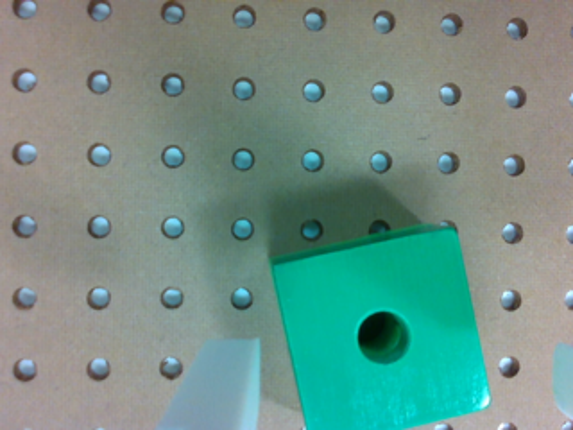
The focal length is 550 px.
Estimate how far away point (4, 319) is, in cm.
19.3
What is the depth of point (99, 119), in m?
0.19
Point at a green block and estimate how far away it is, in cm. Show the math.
Position in the image: (371, 355)
Opposite edges: (290, 353), (474, 312)
Size in pixels = sqrt((474 - 290)^2 + (353 - 312)^2) = 189 px
Physical size ≈ 6.0 cm
Distance from the camera = focal length * physical size / size in pixels = 550 * 6.0 / 189 = 17.5 cm
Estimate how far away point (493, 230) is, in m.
0.21
